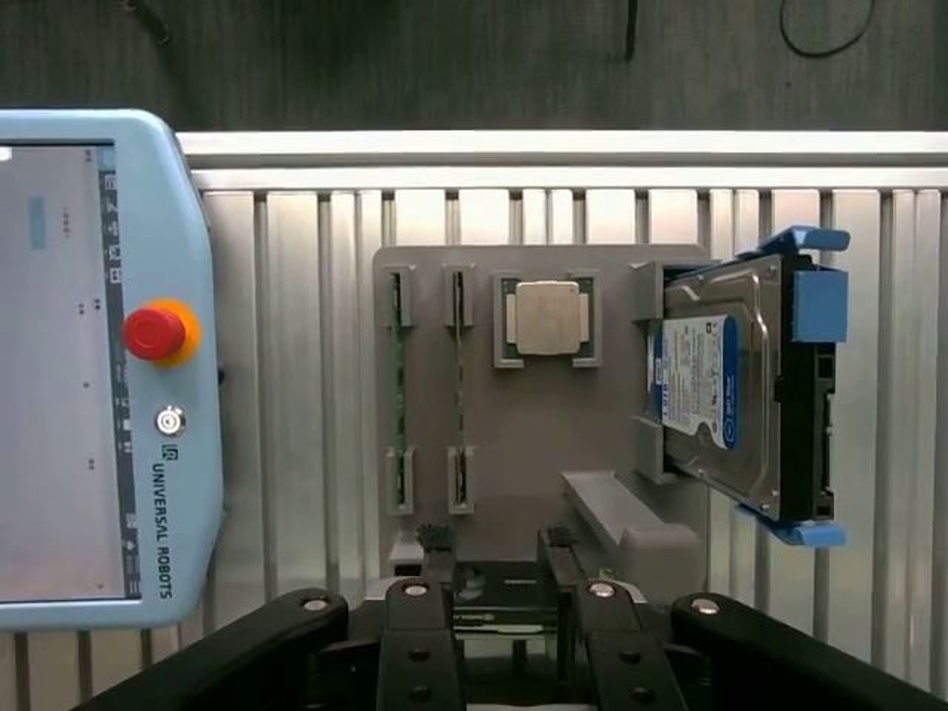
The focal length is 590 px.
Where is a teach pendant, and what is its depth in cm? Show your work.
Pixel: (91, 357)
Edge pixels: (111, 110), (111, 627)
Size in the image = 627 - 110 = 517 px
True size: about 29.4 cm
Distance = focal length * true size / size in the image = 590 * 29.4 / 517 = 33.6 cm
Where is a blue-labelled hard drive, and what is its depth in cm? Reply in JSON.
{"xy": [722, 387], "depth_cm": 26.0}
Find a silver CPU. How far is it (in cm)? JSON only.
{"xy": [547, 320], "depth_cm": 34.7}
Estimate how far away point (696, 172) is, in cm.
37.0
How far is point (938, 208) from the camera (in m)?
0.375
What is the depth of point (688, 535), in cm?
23.1
